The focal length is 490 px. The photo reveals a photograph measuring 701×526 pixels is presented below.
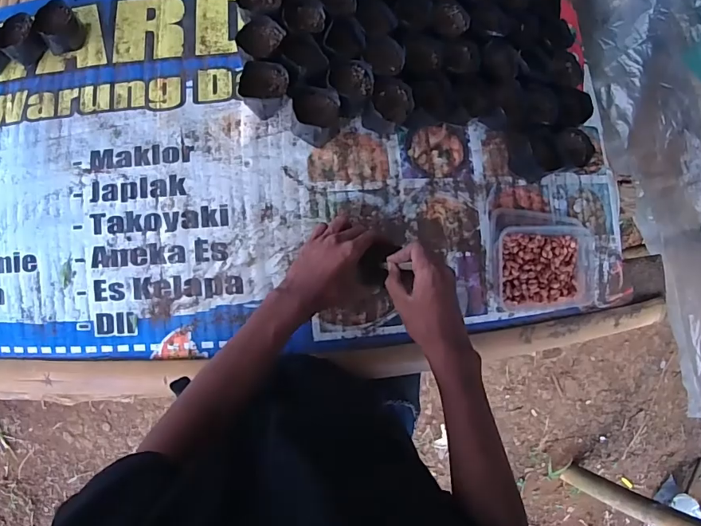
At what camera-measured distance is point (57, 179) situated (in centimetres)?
58.4

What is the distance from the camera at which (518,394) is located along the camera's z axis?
1552mm

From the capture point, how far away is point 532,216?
71.3 centimetres

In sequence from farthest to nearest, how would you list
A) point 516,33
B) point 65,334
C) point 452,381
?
point 516,33
point 65,334
point 452,381

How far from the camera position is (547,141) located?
2.192 feet

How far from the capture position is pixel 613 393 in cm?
162.9

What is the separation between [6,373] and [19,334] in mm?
65

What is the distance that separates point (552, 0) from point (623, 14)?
0.312 metres

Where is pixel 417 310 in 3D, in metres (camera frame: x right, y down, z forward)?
(0.071, 0.050, 0.509)

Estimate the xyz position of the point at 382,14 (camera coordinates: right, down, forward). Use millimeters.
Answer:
(49, -342, 614)

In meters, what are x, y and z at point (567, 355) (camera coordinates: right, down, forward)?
(0.772, 0.336, 1.599)

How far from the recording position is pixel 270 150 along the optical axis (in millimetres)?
641

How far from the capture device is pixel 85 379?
0.580m

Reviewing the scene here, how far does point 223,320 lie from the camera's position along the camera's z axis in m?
0.625

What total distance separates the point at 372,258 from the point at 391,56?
272mm

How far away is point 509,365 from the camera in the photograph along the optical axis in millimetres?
1553

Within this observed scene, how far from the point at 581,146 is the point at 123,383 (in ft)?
2.435

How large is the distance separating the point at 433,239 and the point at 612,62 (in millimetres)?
669

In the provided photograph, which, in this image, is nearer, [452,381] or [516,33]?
[452,381]

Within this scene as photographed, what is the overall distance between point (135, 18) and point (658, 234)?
1.178 meters

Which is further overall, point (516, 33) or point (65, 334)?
point (516, 33)

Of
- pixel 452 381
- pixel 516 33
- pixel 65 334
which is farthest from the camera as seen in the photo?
pixel 516 33
